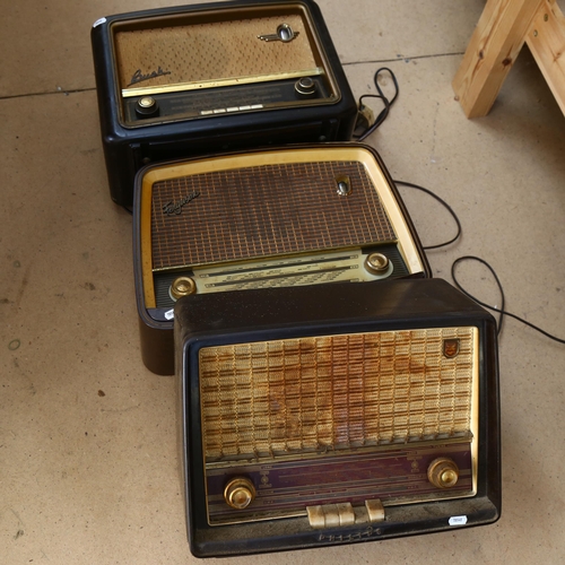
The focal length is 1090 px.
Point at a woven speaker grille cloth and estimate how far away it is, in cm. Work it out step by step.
Pixel: (333, 391)
Edges: (202, 405), (471, 377)
Apparent size = sqrt((471 - 202)^2 + (405 - 377)^2) = 270 px
True size ≈ 30.4 cm
Distance = focal length * true size / apparent size = 1090 * 30.4 / 270 = 122.7 cm
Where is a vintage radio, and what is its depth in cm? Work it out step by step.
Pixel: (336, 415)
Edges: (182, 431), (496, 397)
Apparent size = sqrt((496 - 182)^2 + (431 - 397)^2) = 316 px
True size ≈ 35.7 cm
Distance = focal length * true size / apparent size = 1090 * 35.7 / 316 = 123.1 cm
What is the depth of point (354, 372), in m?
1.217
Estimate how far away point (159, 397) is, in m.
1.583
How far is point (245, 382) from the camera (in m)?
1.202
